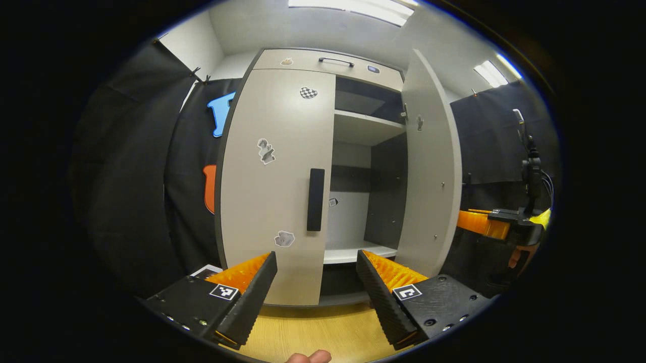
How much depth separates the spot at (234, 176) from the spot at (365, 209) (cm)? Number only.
37.1

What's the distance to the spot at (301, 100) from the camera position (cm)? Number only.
35.1

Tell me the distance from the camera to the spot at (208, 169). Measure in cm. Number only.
64.7

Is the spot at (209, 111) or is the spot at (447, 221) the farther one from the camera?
spot at (209, 111)

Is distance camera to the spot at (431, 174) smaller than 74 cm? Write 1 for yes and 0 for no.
1

